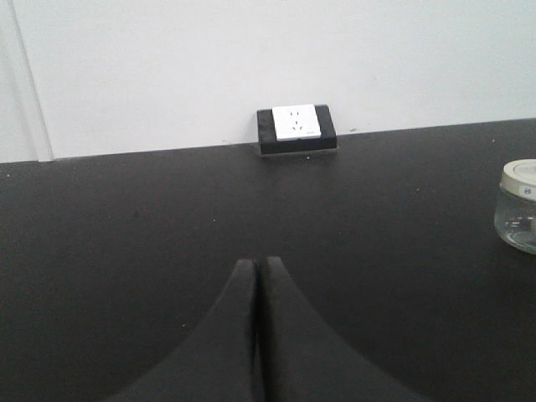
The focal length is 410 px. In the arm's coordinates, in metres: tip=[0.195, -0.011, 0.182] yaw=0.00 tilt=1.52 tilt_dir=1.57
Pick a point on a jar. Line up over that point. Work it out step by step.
Jar: at (518, 207)
Where the gripper would land: below the picture
Gap right in the picture ≈ 0.255 m
Gap up in the picture ≈ 0.261 m
Picture right, in the arm's axes = (cos(yaw), sin(yaw)) = (cos(0.00), sin(0.00)) = (1.000, 0.000)
Picture up, in the arm's axes = (-sin(yaw), cos(yaw)) = (0.000, 1.000)
Move = gap right × picture right + gap up × picture up = 0.255 × (1.000, 0.000) + 0.261 × (0.000, 1.000) = (0.255, 0.261) m
Goal = tip + move = (0.195, -0.011) + (0.255, 0.261) = (0.450, 0.250) m
Length of the move = √(0.255² + 0.261²) = 0.365 m
Already lined up (within 0.02 m)? 0.365 ≥ 0.02, so no
